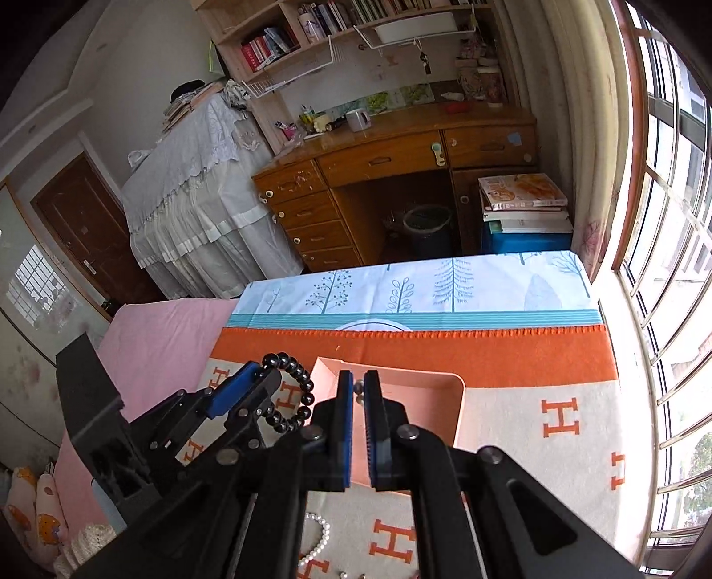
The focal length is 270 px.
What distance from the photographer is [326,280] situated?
0.489 m

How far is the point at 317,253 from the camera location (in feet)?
4.528

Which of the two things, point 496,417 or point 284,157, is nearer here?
point 496,417

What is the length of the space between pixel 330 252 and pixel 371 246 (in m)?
0.212

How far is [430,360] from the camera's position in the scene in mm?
316

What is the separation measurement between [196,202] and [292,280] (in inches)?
42.53

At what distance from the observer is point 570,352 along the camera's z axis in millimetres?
245

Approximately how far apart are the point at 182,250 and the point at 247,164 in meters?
0.689

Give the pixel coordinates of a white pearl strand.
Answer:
(326, 535)

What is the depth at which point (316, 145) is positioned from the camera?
3.362ft

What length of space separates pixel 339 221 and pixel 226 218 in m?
0.572

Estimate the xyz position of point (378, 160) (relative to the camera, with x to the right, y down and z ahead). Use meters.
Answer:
(0.082, -0.542, 0.902)

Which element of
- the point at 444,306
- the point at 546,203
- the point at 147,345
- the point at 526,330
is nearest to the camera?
the point at 526,330

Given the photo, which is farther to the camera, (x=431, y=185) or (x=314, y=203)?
(x=431, y=185)

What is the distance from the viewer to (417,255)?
1.294m

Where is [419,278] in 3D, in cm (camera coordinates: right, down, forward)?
(9.6, -4.4, 41.1)

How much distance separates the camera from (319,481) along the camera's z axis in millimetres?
64

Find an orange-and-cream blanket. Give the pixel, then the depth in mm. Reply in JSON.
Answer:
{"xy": [534, 401], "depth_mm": 234}

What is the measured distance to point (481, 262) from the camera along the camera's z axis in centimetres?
38.7
